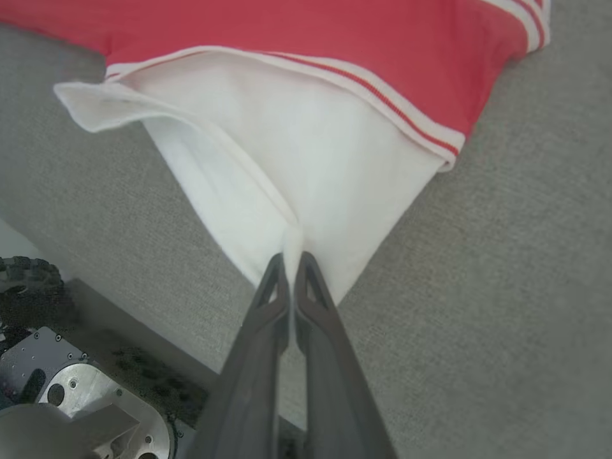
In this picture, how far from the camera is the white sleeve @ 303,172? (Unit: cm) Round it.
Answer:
approx. 13 cm
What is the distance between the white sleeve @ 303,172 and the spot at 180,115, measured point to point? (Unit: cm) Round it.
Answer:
approx. 6 cm
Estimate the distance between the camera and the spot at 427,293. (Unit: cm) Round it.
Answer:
approx. 15 cm
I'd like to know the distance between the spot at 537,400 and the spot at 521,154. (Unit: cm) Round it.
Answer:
approx. 11 cm
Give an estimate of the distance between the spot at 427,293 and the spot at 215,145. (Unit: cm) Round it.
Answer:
approx. 12 cm
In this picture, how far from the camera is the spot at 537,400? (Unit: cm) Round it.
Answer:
approx. 13 cm
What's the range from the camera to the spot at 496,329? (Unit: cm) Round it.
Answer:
approx. 14 cm
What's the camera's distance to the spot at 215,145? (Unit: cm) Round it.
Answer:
approx. 14 cm
